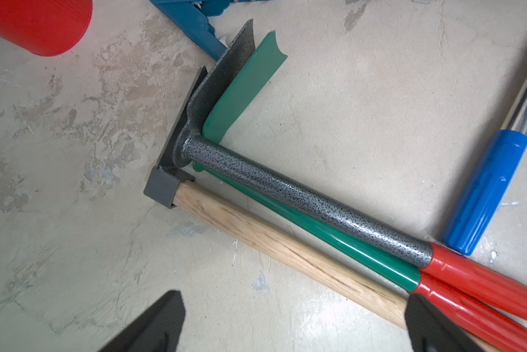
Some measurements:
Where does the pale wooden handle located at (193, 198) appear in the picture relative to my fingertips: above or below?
In the picture, the pale wooden handle located at (193, 198) is above the fingertips.
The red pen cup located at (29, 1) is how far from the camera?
The red pen cup located at (29, 1) sits about 8.9 inches away.
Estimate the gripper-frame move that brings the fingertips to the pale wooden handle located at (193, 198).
In the gripper's frame, the offset from the fingertips to the pale wooden handle located at (193, 198) is 3.9 inches to the left, 1.4 inches down and 5.0 inches forward.
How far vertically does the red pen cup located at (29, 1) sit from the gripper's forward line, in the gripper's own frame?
Shift 4.8 inches up to line up.
